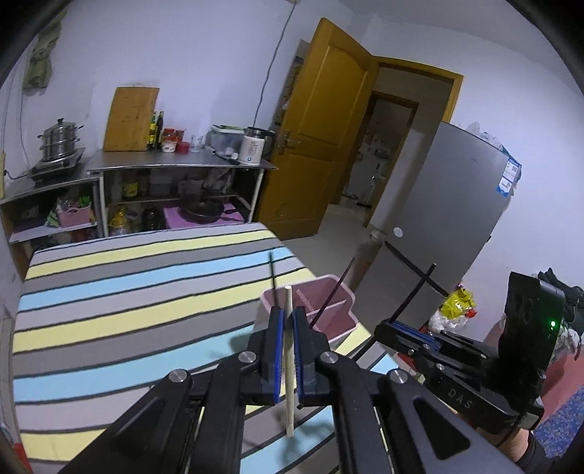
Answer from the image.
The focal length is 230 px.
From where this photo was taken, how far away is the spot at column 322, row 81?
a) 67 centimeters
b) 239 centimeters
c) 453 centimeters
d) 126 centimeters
d
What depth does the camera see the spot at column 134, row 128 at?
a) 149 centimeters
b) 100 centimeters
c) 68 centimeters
b
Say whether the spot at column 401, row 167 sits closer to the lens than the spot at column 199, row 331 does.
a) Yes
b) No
b
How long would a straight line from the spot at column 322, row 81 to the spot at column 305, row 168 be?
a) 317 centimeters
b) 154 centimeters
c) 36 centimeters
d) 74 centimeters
d
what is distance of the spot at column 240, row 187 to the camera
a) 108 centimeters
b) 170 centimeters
b
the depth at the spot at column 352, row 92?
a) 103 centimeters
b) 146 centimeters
b
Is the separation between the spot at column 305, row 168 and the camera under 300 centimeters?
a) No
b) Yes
b
